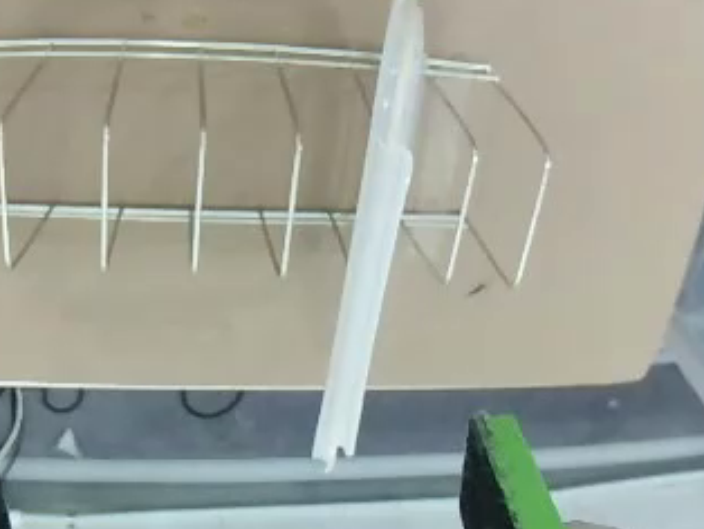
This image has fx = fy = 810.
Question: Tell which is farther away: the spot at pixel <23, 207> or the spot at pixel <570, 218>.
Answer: The spot at pixel <570, 218>.

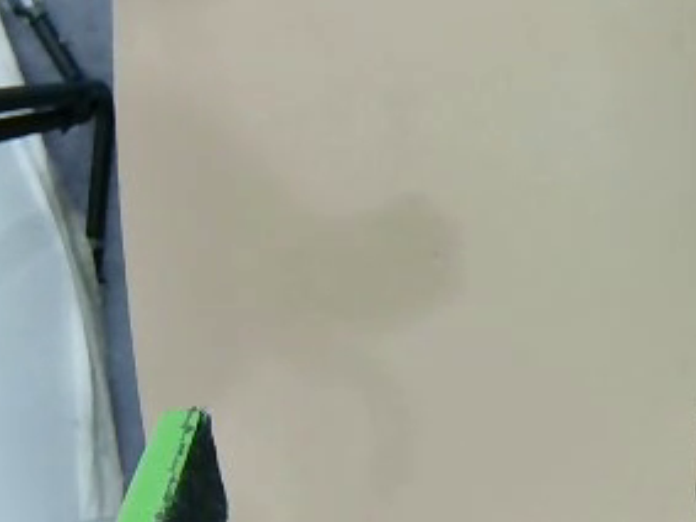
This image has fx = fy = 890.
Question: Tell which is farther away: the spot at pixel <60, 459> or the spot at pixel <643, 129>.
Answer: The spot at pixel <60, 459>.

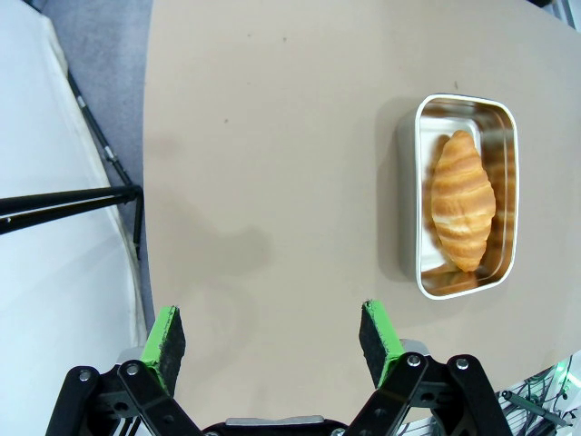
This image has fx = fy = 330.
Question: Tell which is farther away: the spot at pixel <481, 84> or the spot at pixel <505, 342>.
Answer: The spot at pixel <505, 342>.

